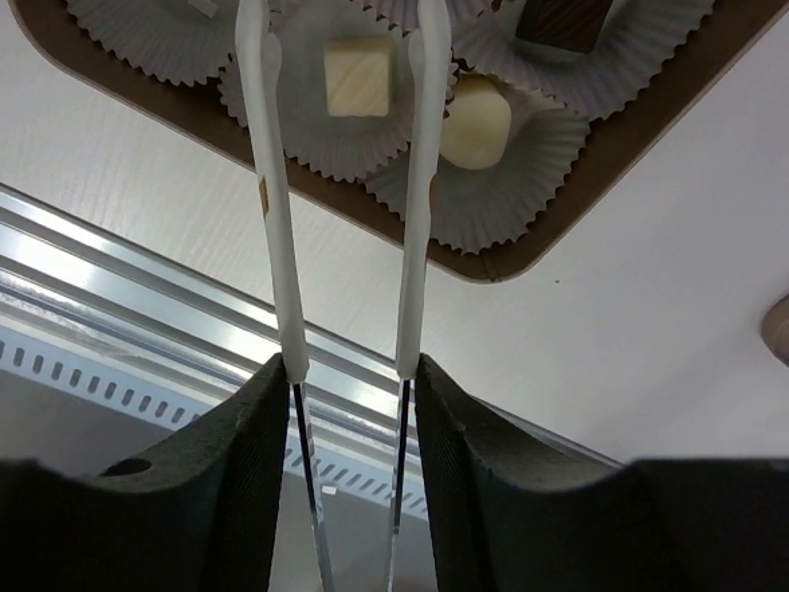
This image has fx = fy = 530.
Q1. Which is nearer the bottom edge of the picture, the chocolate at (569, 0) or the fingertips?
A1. the fingertips

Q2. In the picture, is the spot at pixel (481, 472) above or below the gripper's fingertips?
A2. below

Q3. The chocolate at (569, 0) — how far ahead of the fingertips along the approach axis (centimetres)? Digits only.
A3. 10.3

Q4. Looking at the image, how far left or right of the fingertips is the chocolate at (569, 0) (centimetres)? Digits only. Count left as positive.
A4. -7.3

